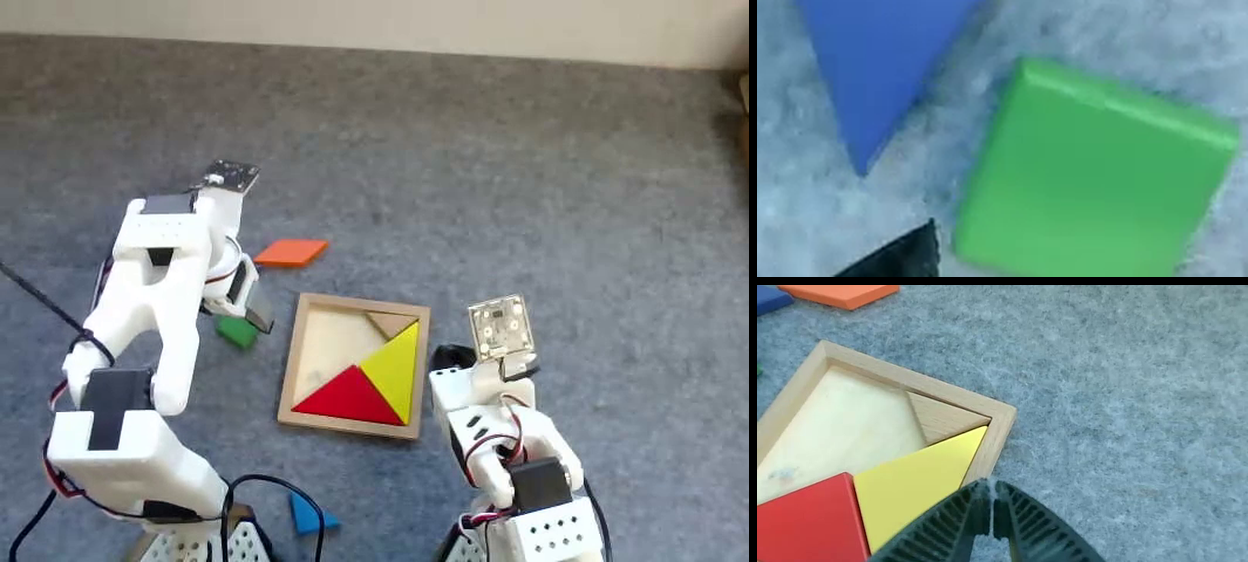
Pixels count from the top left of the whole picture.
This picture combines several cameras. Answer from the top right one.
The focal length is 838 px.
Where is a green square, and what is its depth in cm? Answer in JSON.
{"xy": [1096, 186], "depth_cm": 12.8}
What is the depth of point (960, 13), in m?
0.117
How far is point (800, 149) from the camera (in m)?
0.137
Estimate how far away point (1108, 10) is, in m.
0.126
